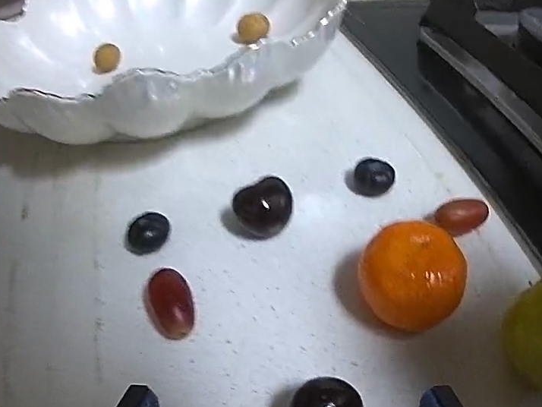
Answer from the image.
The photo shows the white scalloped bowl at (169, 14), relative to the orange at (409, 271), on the left.
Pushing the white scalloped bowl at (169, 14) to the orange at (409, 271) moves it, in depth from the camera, closer
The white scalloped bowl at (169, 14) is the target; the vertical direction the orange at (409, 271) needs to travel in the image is up.
